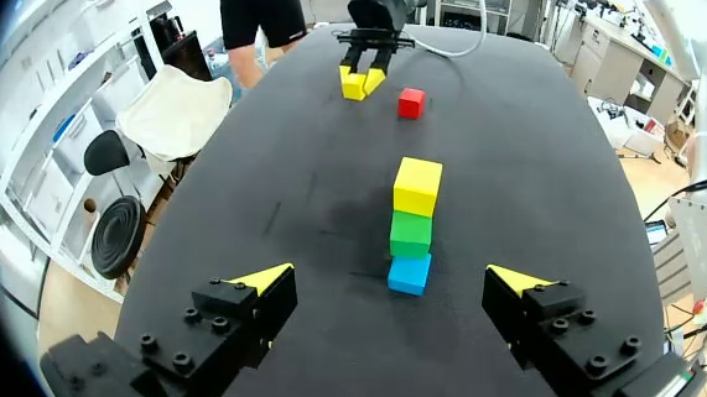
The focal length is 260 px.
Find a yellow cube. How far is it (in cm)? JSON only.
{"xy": [416, 187], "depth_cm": 18.0}
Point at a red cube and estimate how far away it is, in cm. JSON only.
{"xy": [414, 99], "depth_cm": 35.0}
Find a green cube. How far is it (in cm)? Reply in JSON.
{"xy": [410, 230], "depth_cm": 19.0}
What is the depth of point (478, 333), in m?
0.187
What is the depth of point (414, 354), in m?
0.179
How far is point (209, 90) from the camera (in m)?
1.063
